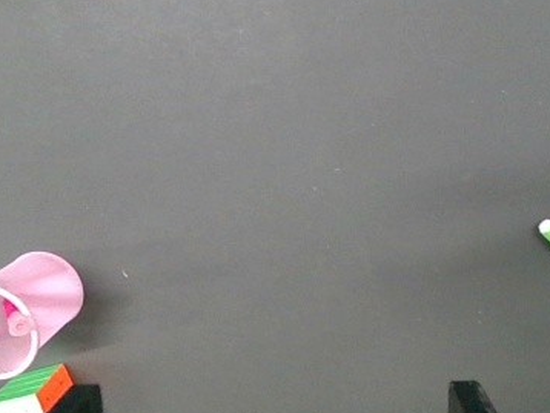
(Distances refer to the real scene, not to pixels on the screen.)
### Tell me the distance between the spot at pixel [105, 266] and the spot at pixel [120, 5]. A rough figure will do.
0.25 m

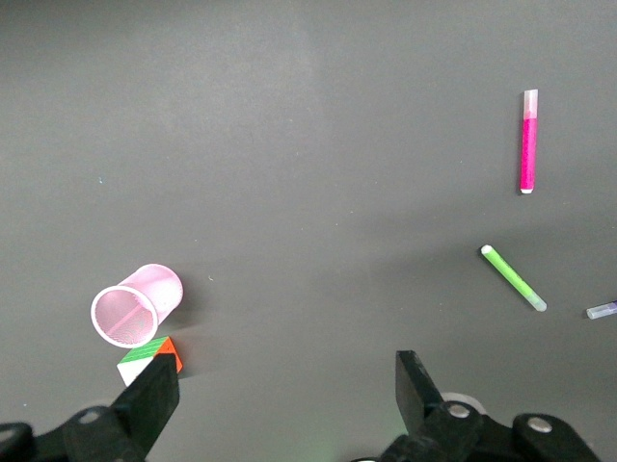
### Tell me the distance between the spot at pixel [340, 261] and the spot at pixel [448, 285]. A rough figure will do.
0.16 m

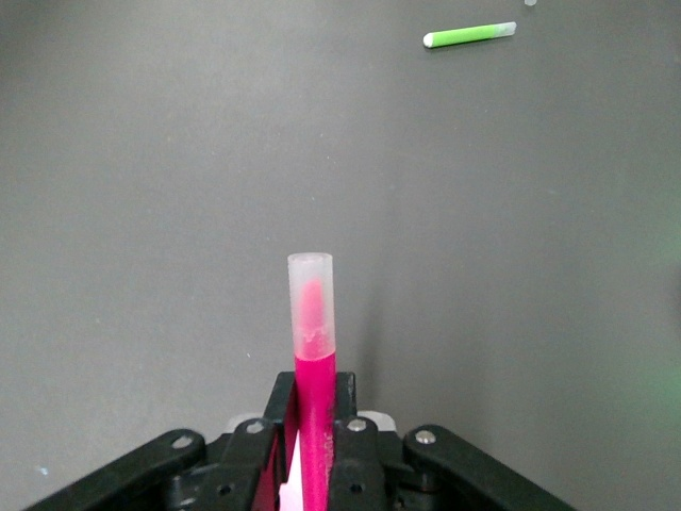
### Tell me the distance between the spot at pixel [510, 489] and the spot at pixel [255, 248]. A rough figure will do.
0.32 m

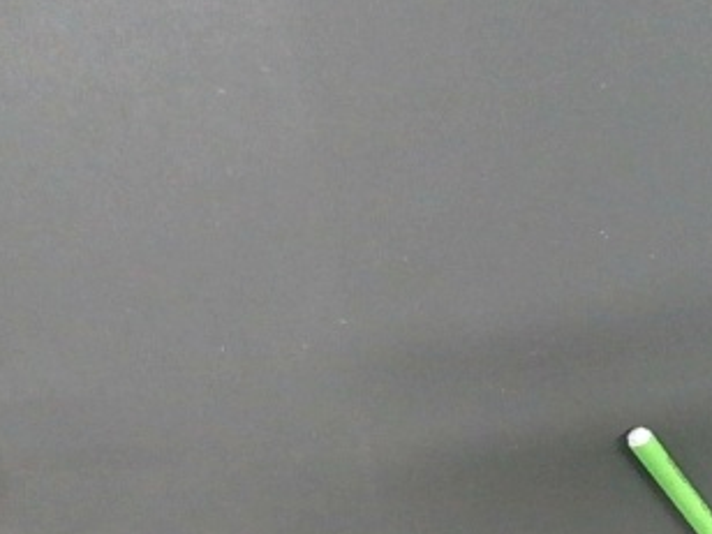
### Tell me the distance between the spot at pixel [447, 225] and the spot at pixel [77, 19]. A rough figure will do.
0.24 m

